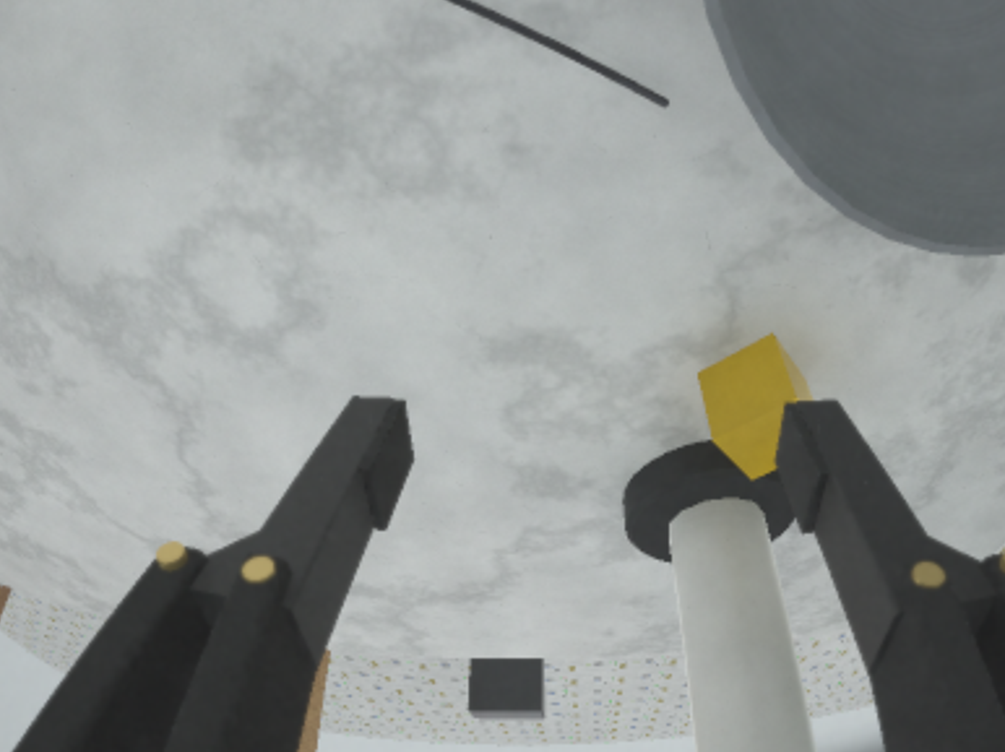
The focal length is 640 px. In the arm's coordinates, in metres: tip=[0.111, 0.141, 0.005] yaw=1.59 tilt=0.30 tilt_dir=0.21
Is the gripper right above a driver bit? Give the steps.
Driver bit: at (555, 48)
Where the gripper would land: (578, 178)
Gap right in the picture ≈ -0.006 m
Gap up in the picture ≈ 0.044 m
Picture right, in the arm's axes = (cos(yaw), sin(yaw)) = (cos(1.59), sin(1.59)) = (-0.019, 1.000)
Picture up, in the arm's axes = (-sin(yaw), cos(yaw)) = (-1.000, -0.019)
Move = gap right × picture right + gap up × picture up = -0.006 × (-0.019, 1.000) + 0.044 × (-1.000, -0.019) = (-0.044, -0.007) m
New position = tip + move = (0.111, 0.141) + (-0.044, -0.007) = (0.067, 0.134) m
Length of the move = √((-0.044)² + (-0.007)²) = 0.045 m
Lined up (within 0.02 m)? 0.045 ≥ 0.02, so no
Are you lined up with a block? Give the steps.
Block: at (751, 402)
Where the gripper would land: (578, 178)
Gap right in the picture ≈ 0.063 m
Gap up in the picture ≈ -0.078 m
Picture right, in the arm's axes = (cos(yaw), sin(yaw)) = (cos(1.59), sin(1.59)) = (-0.019, 1.000)
Picture up, in the arm's axes = (-sin(yaw), cos(yaw)) = (-1.000, -0.019)
Move = gap right × picture right + gap up × picture up = 0.063 × (-0.019, 1.000) + (-0.078) × (-1.000, -0.019) = (0.077, 0.064) m
New position = tip + move = (0.111, 0.141) + (0.077, 0.064) = (0.188, 0.205) m
Length of the move = √(0.077² + 0.064²) = 0.100 m
Lined up (within 0.02 m)? 0.100 ≥ 0.02, so no
